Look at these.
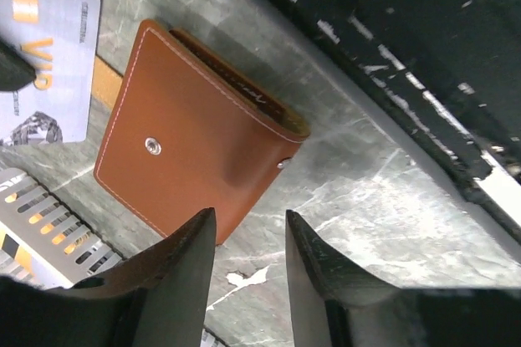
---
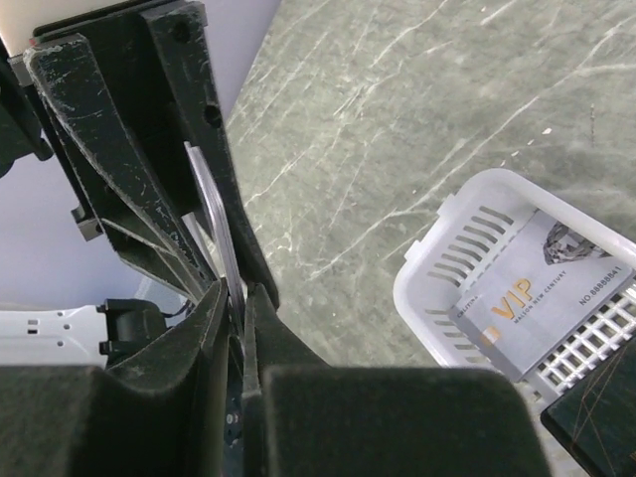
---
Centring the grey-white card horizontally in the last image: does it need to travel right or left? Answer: Left
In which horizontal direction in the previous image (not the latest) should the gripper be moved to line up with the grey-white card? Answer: Left
